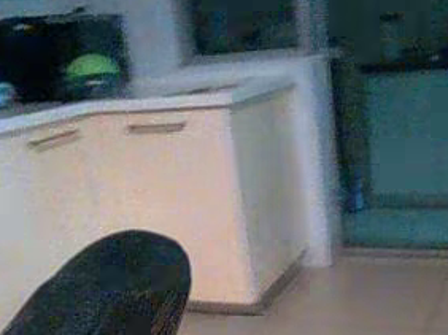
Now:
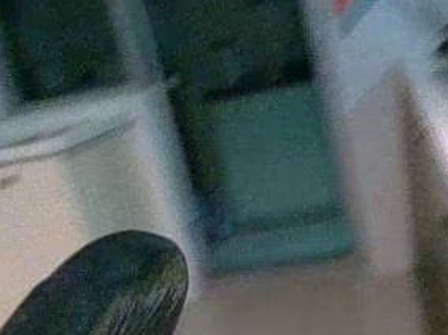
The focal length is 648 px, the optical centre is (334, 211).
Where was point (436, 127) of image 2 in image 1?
out of view
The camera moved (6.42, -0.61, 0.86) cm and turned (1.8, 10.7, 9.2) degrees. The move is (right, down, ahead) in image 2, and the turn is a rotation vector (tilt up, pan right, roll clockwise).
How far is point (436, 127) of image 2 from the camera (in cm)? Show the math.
Match in image 1: out of view, so can't triangulate
Depth by eye: about 86.8 cm
